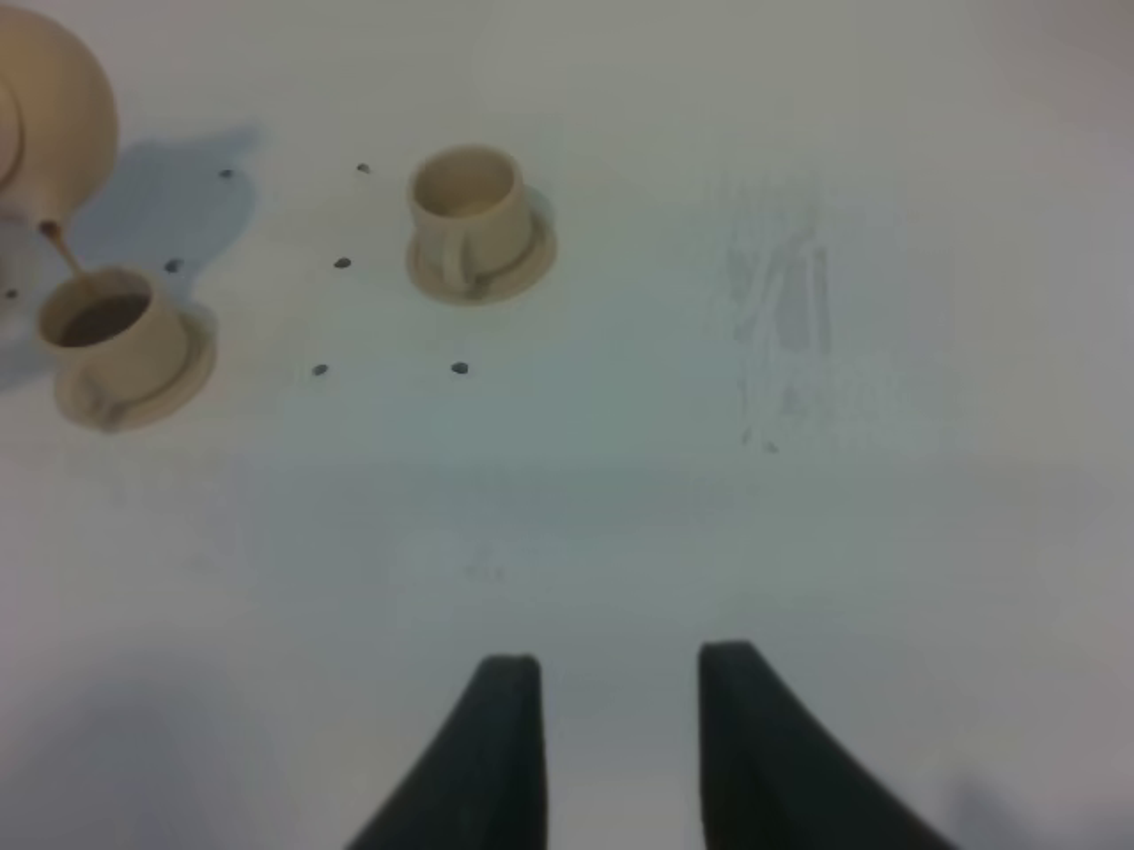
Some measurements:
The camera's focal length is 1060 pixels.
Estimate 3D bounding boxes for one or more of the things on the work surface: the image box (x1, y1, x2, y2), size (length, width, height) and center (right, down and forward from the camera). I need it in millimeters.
1. beige saucer: [55, 312, 216, 432]; [72, 38, 31]; [-184, -27, 469] mm

